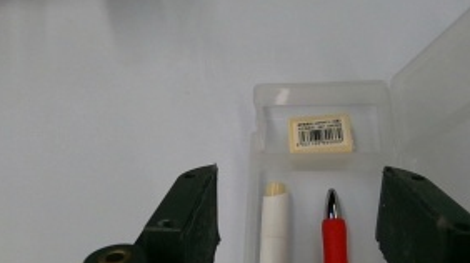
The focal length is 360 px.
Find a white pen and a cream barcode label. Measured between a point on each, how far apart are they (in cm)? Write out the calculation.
White pen: at (274, 208), depth ~ 17.8 cm
Cream barcode label: at (319, 133), depth ~ 18.7 cm
Offset in the image plane ~ 4.4 cm
Depth offset = 18.7 - 17.8 = 0.9 cm
Total distance = sqrt(offset in the image plane**2 + depth offset**2) = sqrt(4.4**2 + 0.9**2) = 4.5 cm
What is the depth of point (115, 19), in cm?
25.4
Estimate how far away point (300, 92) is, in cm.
21.3
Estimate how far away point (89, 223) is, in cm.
19.6
